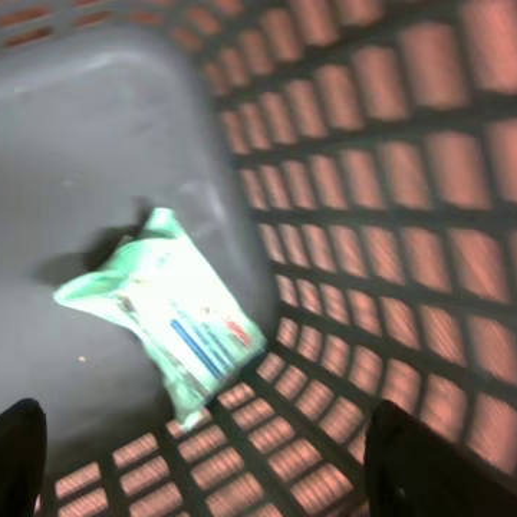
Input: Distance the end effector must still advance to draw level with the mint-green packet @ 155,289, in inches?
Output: 6.1 in more.
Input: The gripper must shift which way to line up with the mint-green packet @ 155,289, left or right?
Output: Left.
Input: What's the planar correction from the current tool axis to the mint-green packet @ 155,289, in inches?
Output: Go 0.9 in to the left and 2.2 in down.
